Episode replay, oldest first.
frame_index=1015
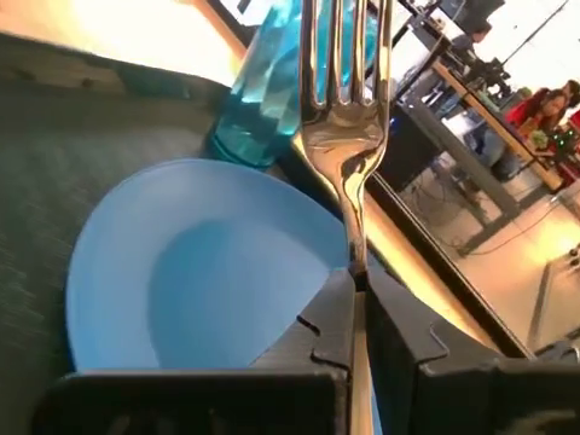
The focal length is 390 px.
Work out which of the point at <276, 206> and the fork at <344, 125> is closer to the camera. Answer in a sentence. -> Pretty sure it's the fork at <344, 125>.
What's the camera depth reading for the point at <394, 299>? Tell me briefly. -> 83 mm from the camera.
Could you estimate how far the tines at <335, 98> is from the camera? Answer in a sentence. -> That's 110 mm.
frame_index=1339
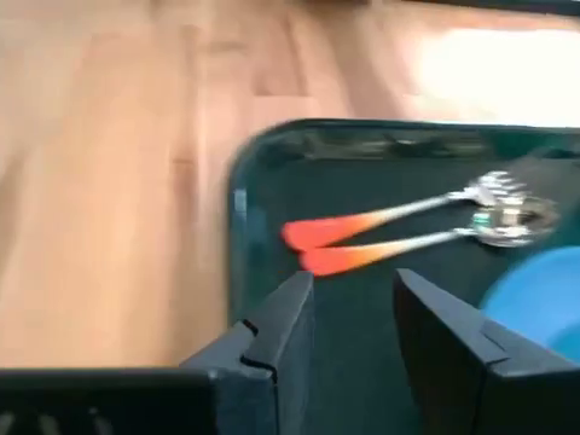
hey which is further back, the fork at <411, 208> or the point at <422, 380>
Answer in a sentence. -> The fork at <411, 208> is farther.
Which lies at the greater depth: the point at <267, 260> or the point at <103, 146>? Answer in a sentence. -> The point at <103, 146> sits farther back.
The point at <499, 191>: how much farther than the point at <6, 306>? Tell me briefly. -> Close to 80 mm.
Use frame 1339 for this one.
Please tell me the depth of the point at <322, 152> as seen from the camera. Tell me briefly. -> Approximately 280 mm.
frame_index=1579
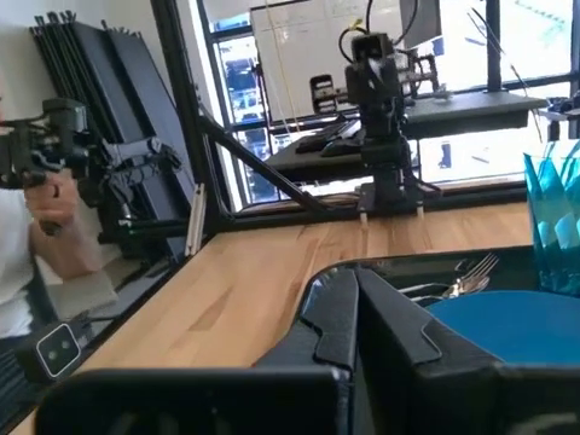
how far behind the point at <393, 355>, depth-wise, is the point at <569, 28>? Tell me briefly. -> About 2947 mm.
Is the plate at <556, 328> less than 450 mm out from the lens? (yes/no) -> yes
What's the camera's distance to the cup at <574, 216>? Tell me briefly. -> Estimated at 353 mm.
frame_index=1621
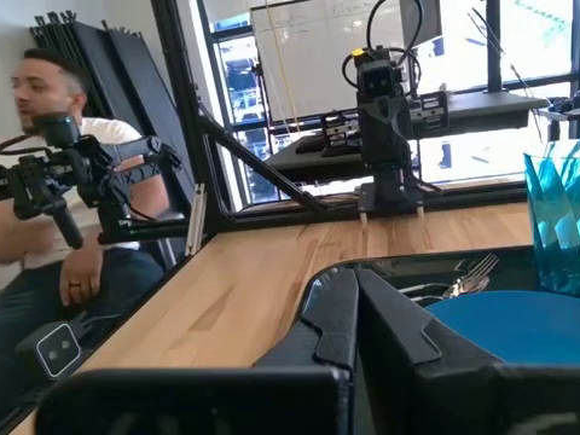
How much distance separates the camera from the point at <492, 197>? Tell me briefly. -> About 702 mm.
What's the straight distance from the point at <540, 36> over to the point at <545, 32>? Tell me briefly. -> approx 47 mm
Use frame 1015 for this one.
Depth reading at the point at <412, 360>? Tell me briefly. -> 60 mm or so.
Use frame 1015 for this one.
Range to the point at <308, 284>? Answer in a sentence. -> It's roughly 292 mm from the lens.
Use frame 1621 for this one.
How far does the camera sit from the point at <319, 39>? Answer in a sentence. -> Its depth is about 3069 mm.
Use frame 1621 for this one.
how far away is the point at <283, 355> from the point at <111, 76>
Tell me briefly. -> About 2957 mm.
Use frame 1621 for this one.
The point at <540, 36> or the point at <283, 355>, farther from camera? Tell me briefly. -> The point at <540, 36>, I'd say.
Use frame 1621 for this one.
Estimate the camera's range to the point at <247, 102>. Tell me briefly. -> Maybe 3535 mm.
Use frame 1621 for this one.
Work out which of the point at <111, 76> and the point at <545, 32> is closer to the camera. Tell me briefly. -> Looks like the point at <111, 76>.
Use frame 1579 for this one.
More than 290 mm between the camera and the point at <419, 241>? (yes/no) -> yes
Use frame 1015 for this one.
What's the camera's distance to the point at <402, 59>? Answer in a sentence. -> That's 3770 mm.
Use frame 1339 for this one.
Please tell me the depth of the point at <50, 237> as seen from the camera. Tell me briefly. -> Depth: 222 mm.
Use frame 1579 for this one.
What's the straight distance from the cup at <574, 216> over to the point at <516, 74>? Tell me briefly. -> About 3570 mm apart.
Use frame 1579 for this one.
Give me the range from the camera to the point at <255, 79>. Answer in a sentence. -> It's roughly 3427 mm from the lens.
